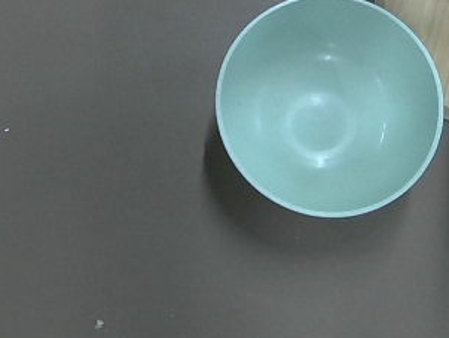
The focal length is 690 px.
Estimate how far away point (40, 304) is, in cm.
43.1
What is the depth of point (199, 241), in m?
0.442
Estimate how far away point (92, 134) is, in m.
0.455
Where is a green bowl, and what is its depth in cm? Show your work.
Position in the image: (327, 85)
Edges: (216, 105), (442, 105)
Size in the image = 442 − 216 = 226 px
True size ≈ 13.4 cm
Depth = focal length × true size ÷ size in the image = 690 × 13.4 ÷ 226 = 40.9 cm
